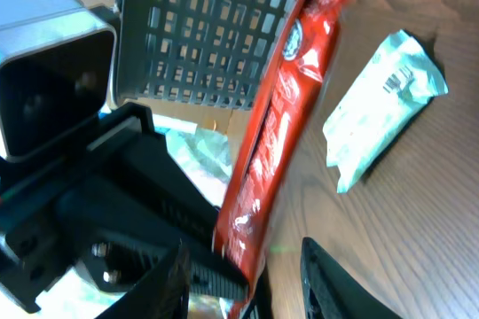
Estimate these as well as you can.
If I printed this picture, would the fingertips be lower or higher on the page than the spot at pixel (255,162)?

Lower

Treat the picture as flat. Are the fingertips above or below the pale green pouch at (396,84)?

Below

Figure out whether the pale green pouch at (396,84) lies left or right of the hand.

Right

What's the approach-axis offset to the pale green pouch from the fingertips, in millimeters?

~152 millimeters

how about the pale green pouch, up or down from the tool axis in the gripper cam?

Up

